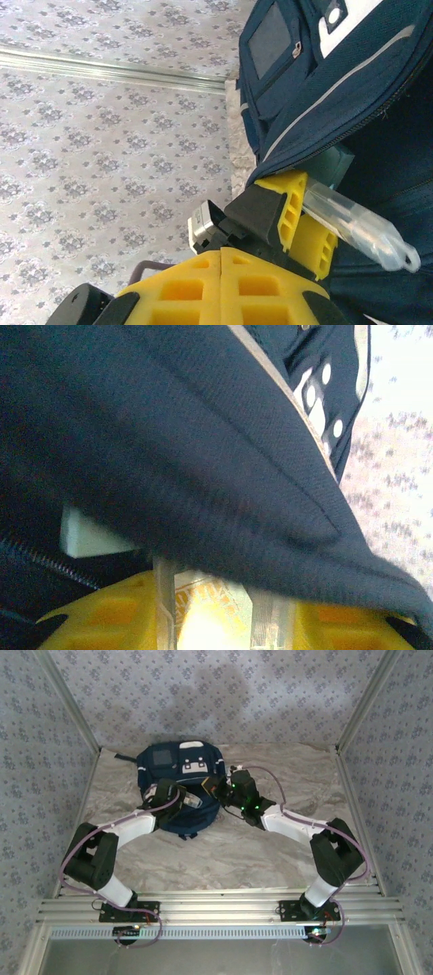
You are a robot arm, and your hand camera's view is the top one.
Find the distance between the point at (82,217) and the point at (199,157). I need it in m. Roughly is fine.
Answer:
0.31
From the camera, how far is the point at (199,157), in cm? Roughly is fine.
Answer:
70
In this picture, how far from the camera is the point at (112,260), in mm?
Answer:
577
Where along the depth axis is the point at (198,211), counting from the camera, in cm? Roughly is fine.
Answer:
28
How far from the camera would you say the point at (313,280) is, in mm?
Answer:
193
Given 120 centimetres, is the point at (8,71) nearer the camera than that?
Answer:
yes
